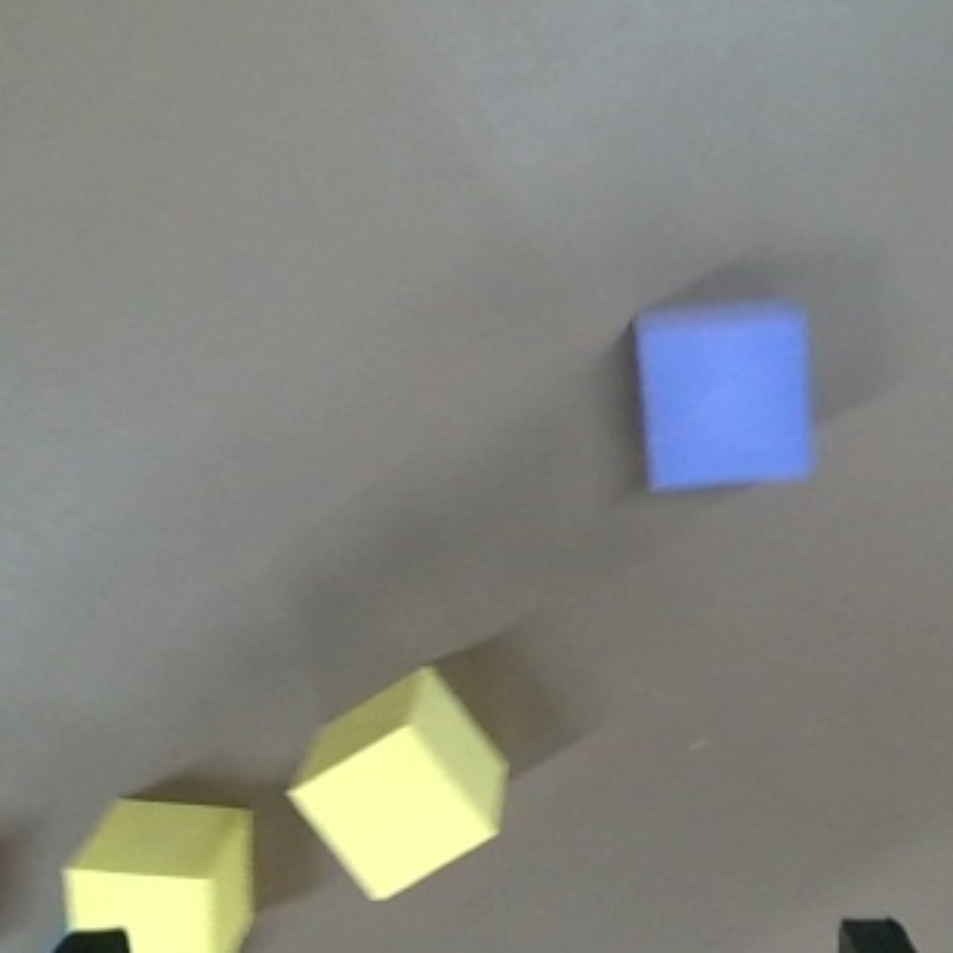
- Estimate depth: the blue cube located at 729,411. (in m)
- I'd say 0.437 metres.
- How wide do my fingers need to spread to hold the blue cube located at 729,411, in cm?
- About 6.0 centimetres across.
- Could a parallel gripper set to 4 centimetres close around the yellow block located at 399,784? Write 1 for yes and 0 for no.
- 0
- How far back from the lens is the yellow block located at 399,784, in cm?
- It's roughly 48.7 centimetres from the lens.
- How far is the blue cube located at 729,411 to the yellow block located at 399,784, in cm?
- Close to 20.2 centimetres.
